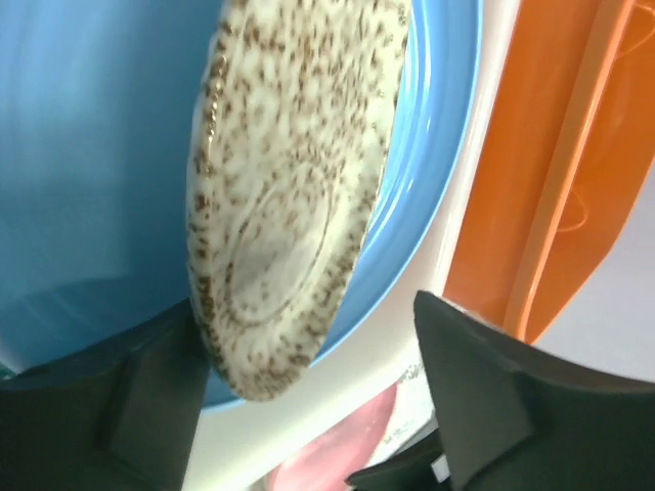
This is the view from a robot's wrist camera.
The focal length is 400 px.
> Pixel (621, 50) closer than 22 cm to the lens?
Nope.
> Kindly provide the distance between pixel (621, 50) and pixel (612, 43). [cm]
Just about 36.7 cm.
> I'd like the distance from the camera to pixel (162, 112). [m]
It's 0.116 m away.
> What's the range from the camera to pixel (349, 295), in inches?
About 8.0 in from the camera.
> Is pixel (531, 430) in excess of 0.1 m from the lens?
Nope.
